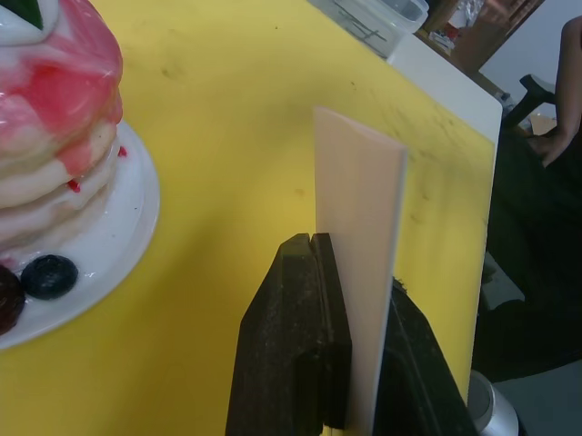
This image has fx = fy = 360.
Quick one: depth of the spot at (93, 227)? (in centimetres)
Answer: 11.9 cm
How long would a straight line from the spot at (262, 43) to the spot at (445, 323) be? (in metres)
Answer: 0.244 m
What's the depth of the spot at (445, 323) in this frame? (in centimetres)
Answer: 19.8 cm
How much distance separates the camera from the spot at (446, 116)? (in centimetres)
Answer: 37.0 cm
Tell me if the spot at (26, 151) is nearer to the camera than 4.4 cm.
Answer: Nope
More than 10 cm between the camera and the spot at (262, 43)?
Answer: Yep
